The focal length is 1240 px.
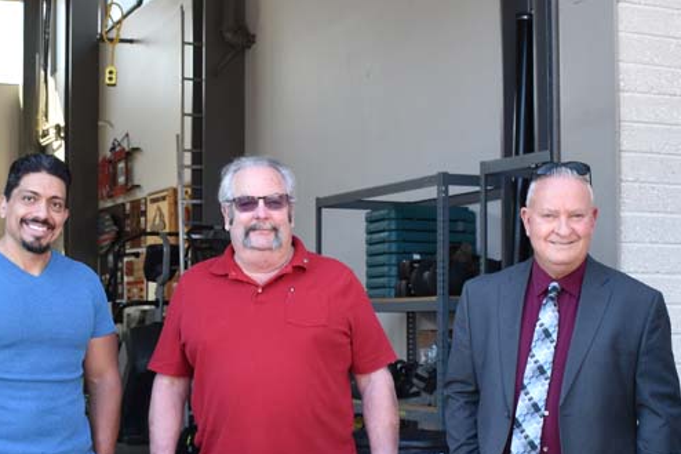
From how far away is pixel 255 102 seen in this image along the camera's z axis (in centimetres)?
1120

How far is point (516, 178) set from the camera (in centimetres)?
579

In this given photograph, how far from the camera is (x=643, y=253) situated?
13.5 feet

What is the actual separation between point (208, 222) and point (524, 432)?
332 inches

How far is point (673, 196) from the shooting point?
13.8 feet

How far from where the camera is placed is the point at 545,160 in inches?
175

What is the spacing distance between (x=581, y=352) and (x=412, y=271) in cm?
357

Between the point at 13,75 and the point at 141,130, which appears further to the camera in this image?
the point at 13,75

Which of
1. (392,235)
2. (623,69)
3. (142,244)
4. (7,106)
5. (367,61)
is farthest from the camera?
(7,106)

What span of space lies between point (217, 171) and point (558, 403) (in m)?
8.09

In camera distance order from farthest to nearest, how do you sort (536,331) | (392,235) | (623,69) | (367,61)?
(367,61)
(392,235)
(623,69)
(536,331)

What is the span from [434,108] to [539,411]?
16.8 feet

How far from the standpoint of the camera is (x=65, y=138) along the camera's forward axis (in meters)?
14.5

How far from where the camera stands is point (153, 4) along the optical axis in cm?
1298

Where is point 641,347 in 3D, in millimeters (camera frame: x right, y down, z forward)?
(759, 304, 3152)

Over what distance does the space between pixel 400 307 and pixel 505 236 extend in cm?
103

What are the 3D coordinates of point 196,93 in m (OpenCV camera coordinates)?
(-1.31, -1.21, 11.29)

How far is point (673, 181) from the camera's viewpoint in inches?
166

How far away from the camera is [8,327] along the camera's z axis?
3.13m

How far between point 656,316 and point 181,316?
4.06 feet

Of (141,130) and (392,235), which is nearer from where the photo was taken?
(392,235)

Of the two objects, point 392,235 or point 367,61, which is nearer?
point 392,235

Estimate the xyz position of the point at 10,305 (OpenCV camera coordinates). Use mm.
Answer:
(-848, 201, 3140)
